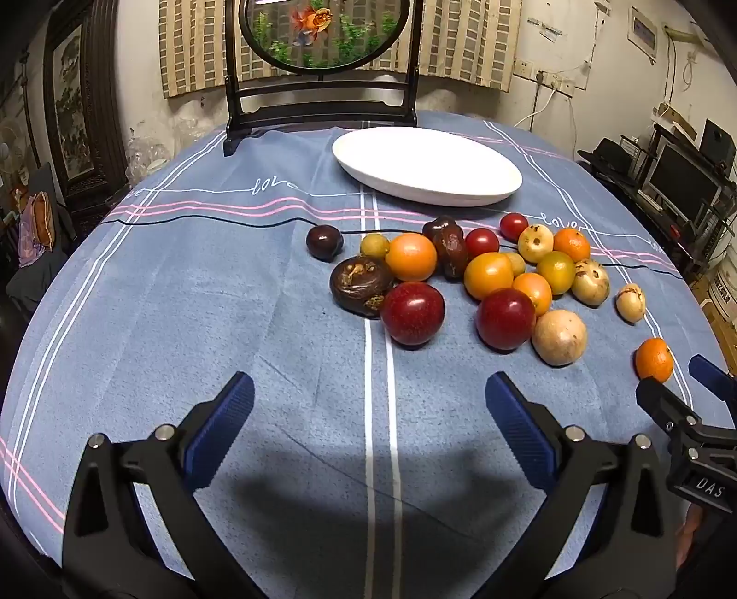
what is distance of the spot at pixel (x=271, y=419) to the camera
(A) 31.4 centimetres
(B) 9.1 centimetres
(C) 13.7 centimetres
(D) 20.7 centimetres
(C) 13.7 centimetres
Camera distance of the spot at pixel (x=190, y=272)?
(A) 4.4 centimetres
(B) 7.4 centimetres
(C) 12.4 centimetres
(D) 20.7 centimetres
(D) 20.7 centimetres
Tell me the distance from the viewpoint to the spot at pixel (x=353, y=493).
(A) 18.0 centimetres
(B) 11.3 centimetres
(B) 11.3 centimetres
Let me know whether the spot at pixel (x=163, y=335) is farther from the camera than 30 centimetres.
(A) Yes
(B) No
(B) No
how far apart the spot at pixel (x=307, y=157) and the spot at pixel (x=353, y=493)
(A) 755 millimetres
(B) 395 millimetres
(B) 395 millimetres
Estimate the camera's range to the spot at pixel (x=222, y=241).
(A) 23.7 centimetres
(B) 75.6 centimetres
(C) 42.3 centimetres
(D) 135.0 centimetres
(A) 23.7 centimetres
